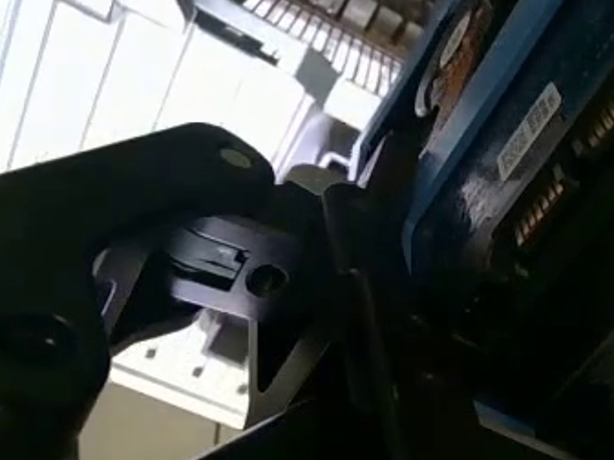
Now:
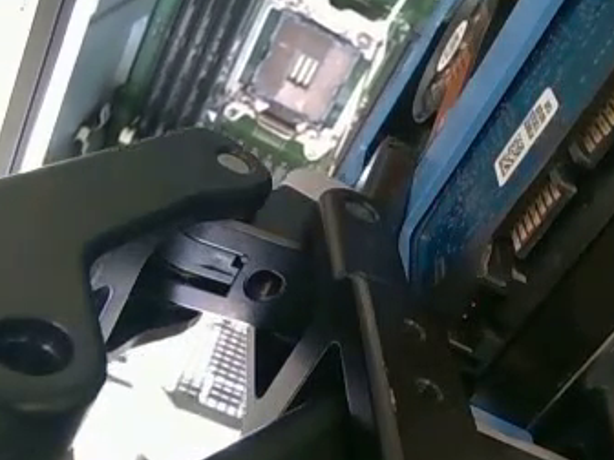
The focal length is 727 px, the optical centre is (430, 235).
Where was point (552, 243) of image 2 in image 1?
moved
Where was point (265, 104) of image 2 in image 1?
out of view
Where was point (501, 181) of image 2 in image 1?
moved
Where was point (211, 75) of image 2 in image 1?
out of view
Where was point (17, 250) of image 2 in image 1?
on the gripper
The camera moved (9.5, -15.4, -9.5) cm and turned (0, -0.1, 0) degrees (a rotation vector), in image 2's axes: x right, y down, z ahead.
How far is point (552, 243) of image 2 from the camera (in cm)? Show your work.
In image 1: it moved, so can't triangulate
Depth by eye ≈ 10.0 cm
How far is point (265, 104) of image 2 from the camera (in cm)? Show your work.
In image 1: out of view, so can't triangulate
Depth by eye ≈ 46.7 cm
